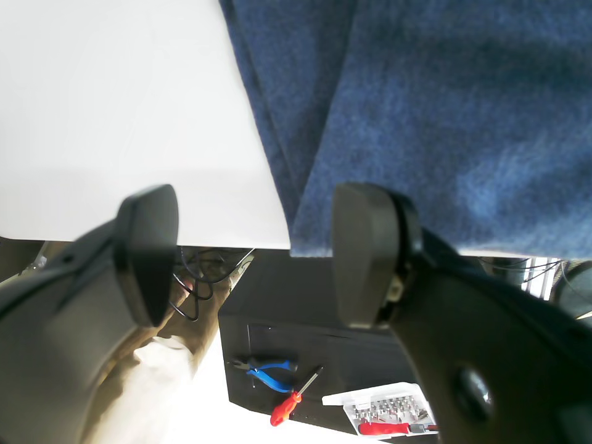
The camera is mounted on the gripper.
Estimate the camera's range to the point at (264, 263). Use cm.
64.0
Which one is more in the foreground, the point at (160, 57) or the point at (357, 203)?
point at (357, 203)
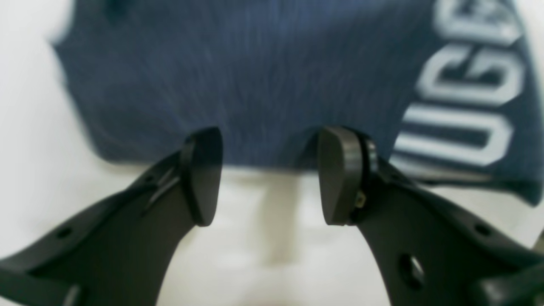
Estimate the camera's range to the point at (112, 188). Use cm.
16.7
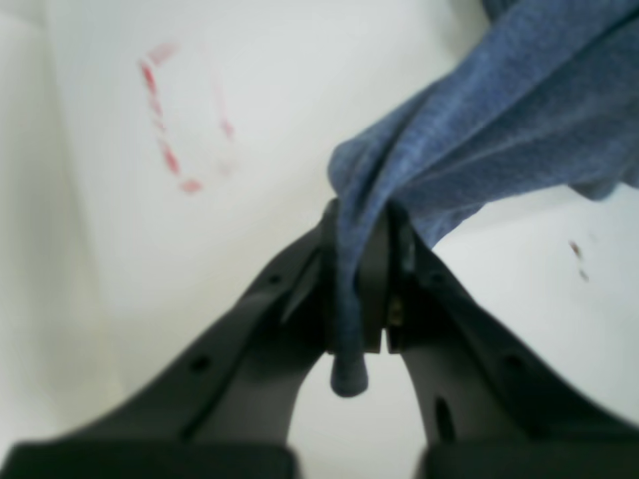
Estimate the camera's range to the point at (21, 227). Use cm.
49.4
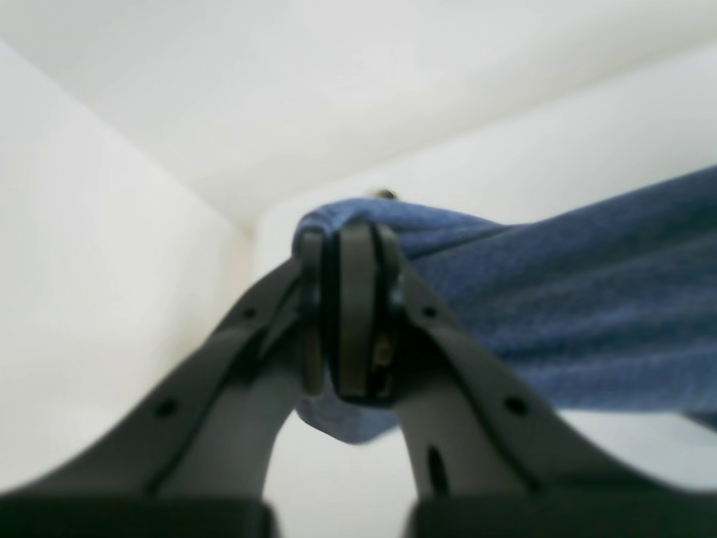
Estimate the camera's range to the point at (252, 141). Use cm.
62.8
